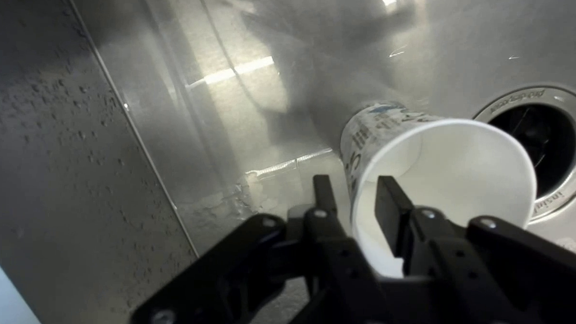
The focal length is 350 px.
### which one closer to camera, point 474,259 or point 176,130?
point 474,259

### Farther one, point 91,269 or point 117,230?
point 117,230

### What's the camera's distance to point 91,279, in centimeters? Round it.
18

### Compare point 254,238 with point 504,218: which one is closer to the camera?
point 254,238

